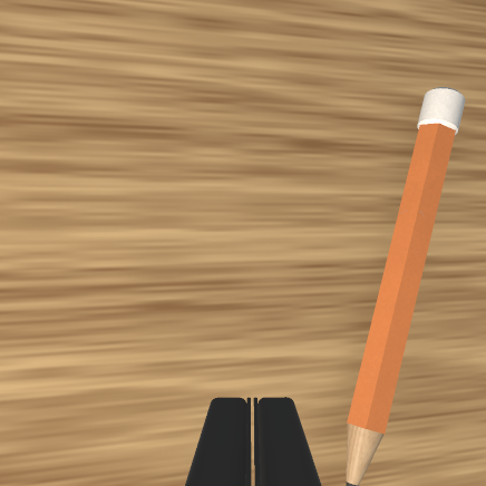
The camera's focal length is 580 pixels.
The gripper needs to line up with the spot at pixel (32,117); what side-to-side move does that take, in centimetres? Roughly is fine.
Left by 5 cm
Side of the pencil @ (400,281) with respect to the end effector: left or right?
Right
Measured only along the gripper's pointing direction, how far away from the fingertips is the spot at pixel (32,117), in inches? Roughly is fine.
1 in
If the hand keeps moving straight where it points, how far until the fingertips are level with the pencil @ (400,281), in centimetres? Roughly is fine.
4 cm
